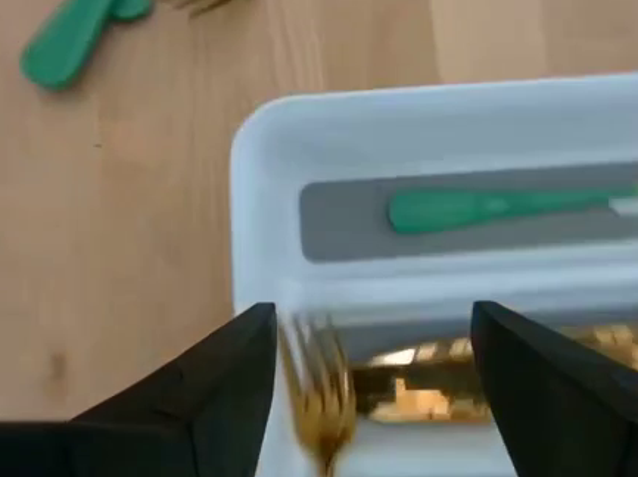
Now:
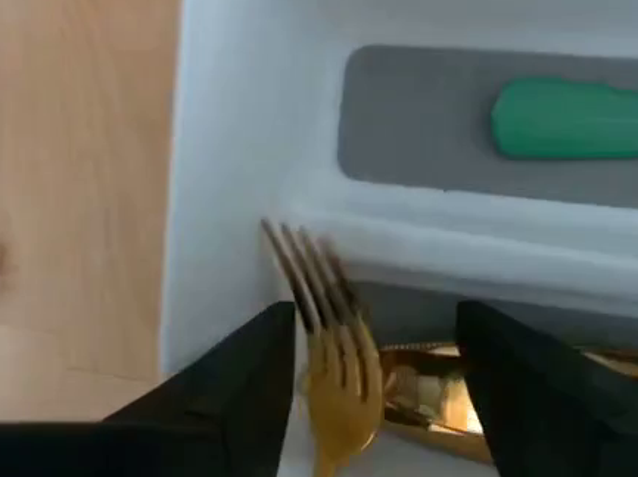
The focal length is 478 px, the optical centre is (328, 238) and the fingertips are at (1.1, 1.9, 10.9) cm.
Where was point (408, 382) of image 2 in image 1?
[374, 381]
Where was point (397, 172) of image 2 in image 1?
[340, 253]
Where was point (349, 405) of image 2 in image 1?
[331, 421]
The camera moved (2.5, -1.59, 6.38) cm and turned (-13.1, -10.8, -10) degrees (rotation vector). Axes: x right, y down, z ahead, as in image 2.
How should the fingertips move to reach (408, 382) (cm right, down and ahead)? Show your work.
Match in image 1: (374, 381)
Lens distortion: small
Corrected for the turn = (374, 381) rotated by (13.1, 10.8, 10) degrees = (447, 284)
Shift in y = 284 - 382 = -98 px
Pixels from centre = 284 - 238 = 46 px
Depth = (focal length × move down - pixels from centre × move ahead) / shift = (478 × (-1.59) - 46 × 6.38) / (-98) = (-760.02 - 293.48) / (-98) = -1053.5 / (-98) = 10.8 cm
Right of the camera = (x - centre x) × depth / focal length = (408 - 328) × 10.8 / 478 = 1.8 cm
Down from the camera = (y - centre y) × depth / focal length = (382 - 238) × 10.8 / 478 = 3.3 cm
Offset = (right, down, depth) - fingertips = (1.8, 3.3, 10.8) - (1.1, 1.9, 10.9) = (0.7, 1.4, -0.1) cm
Between the fingers? maybe
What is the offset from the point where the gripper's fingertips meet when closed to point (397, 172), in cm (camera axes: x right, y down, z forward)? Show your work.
Match in image 1: (340, 253)
Lens distortion: small
Corrected for the turn = (340, 253) rotated by (13.1, 10.8, 10) degrees = (440, 152)
Shift in x = 440 - 397 = 43 px
Pixels from centre = 440 - 328 = 112 px
Depth = (focal length × move right - pixels from centre × move ahead) / shift = (478 × 2.5 - 112 × 6.38) / 43 = (1195 - 714.56) / 43 = 480.44 / 43 = 11.2 cm
Right of the camera = (x - centre x) × depth / focal length = (397 - 328) × 11.2 / 478 = 1.6 cm
Down from the camera = (y - centre y) × depth / focal length = (172 - 238) × 11.2 / 478 = -1.5 cm
Offset = (right, down, depth) - fingertips = (1.6, -1.5, 11.2) - (1.1, 1.9, 10.9) = (0.5, -3.4, 0.3) cm
Between the fingers? no
